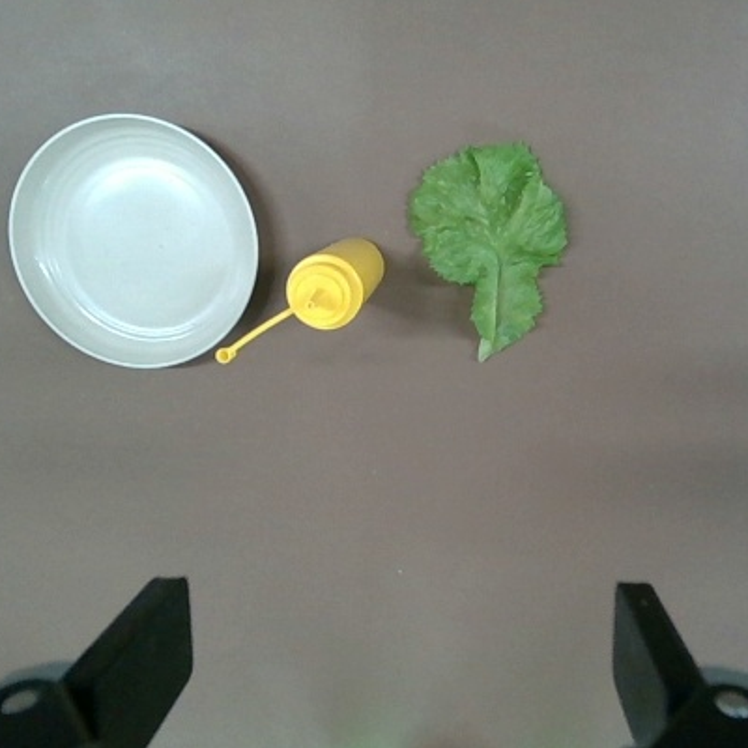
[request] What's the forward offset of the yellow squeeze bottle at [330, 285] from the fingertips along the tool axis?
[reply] 279 mm
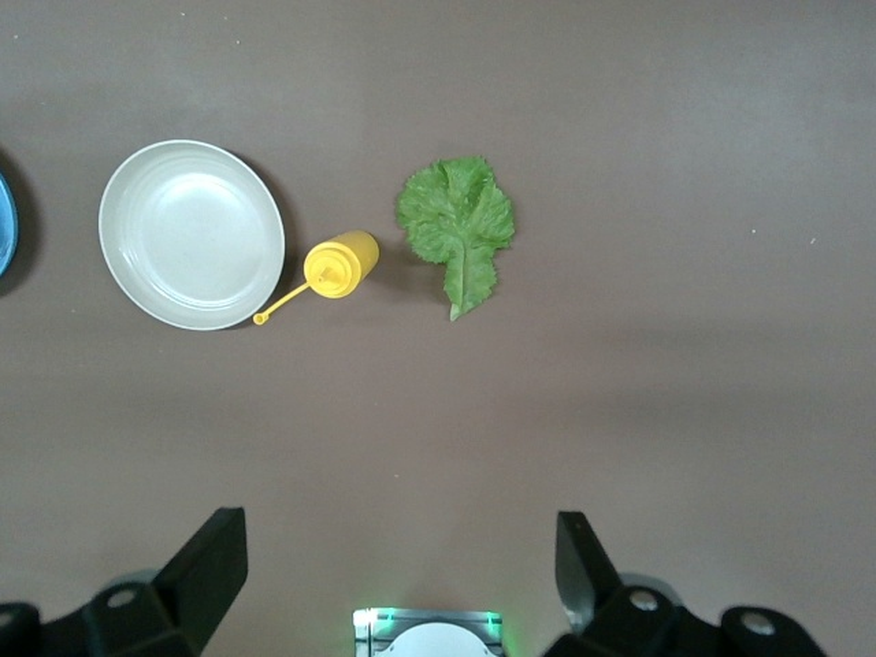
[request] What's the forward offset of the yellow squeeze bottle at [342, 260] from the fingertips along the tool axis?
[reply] 276 mm
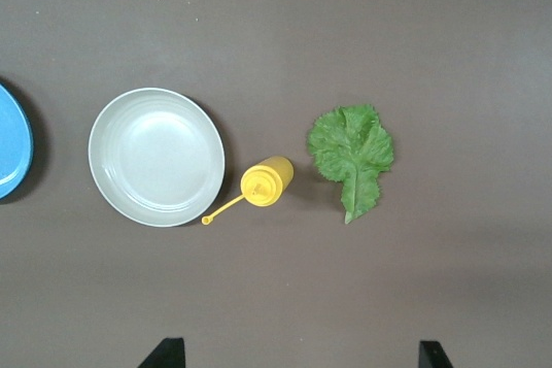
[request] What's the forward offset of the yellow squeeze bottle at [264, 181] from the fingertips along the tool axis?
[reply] 281 mm
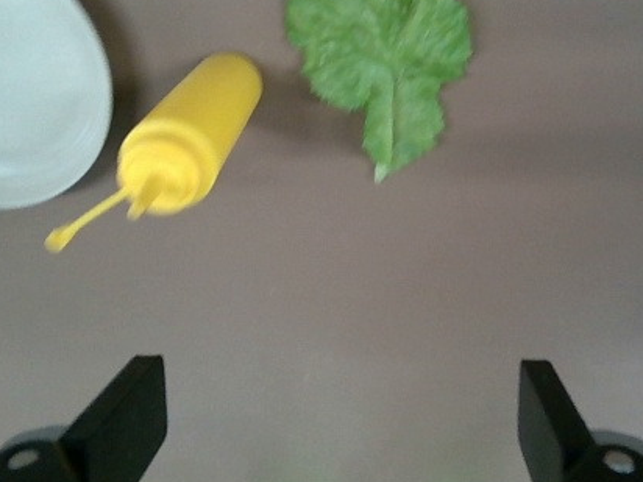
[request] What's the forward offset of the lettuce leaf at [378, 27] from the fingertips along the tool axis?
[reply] 242 mm
